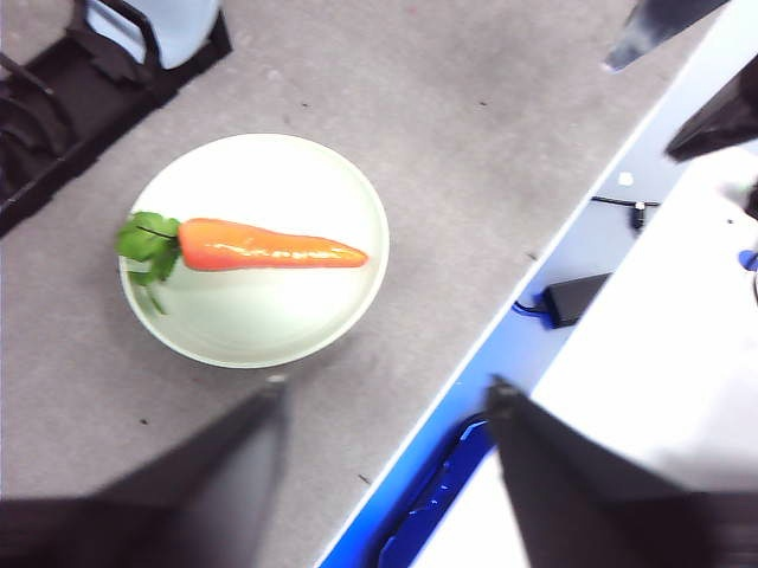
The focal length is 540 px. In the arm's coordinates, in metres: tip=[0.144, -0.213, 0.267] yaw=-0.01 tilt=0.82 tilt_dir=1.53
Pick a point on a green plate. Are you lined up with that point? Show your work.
Green plate: at (255, 308)
Where the gripper would land if lowered straight down: (377, 495)
Gap right in the image ≈ -0.094 m
Gap up in the image ≈ 0.133 m
Image right, in the arm's axes = (cos(yaw), sin(yaw)) = (cos(-0.01), sin(-0.01)) = (1.000, -0.010)
Image up, in the arm's axes = (-sin(yaw), cos(yaw)) = (0.010, 1.000)
Move = gap right × image right + gap up × image up = -0.094 × (1.000, -0.010) + 0.133 × (0.010, 1.000) = (-0.093, 0.134) m
Target = tip + move = (0.144, -0.213) + (-0.093, 0.134) = (0.051, -0.079) m
Distance to move = √((-0.093)² + 0.134²) = 0.163 m
Lined up (within 0.02 m)? 0.163 ≥ 0.02, so no
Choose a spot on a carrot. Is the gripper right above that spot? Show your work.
Carrot: at (271, 247)
Where the gripper would land if lowered straight down: (377, 495)
Gap right in the image ≈ -0.081 m
Gap up in the image ≈ 0.172 m
Image right, in the arm's axes = (cos(yaw), sin(yaw)) = (cos(-0.01), sin(-0.01)) = (1.000, -0.010)
Image up, in the arm's axes = (-sin(yaw), cos(yaw)) = (0.010, 1.000)
Move = gap right × image right + gap up × image up = -0.081 × (1.000, -0.010) + 0.172 × (0.010, 1.000) = (-0.079, 0.173) m
Target = tip + move = (0.144, -0.213) + (-0.079, 0.173) = (0.065, -0.040) m
Distance to move = √((-0.079)² + 0.173²) = 0.190 m
Lined up (within 0.02 m)? 0.190 ≥ 0.02, so no
